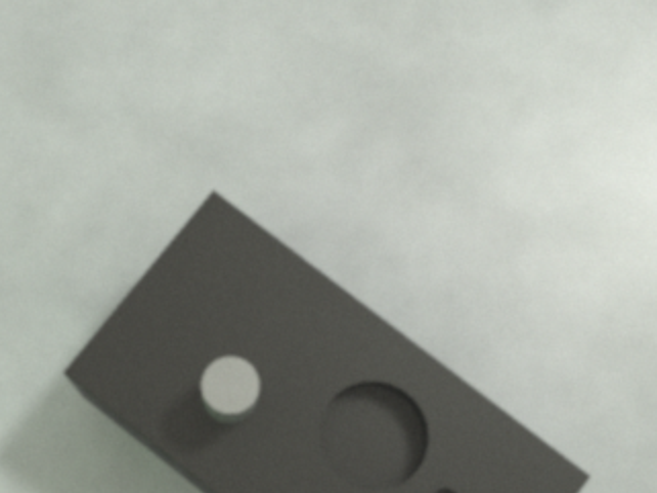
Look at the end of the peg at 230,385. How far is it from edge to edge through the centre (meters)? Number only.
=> 0.022
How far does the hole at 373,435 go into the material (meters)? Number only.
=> 0.013
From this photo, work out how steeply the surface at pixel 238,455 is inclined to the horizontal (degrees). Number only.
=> 0
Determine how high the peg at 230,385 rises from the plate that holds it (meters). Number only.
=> 0.030
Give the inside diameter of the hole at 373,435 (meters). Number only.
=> 0.044
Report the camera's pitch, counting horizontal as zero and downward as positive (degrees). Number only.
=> 74
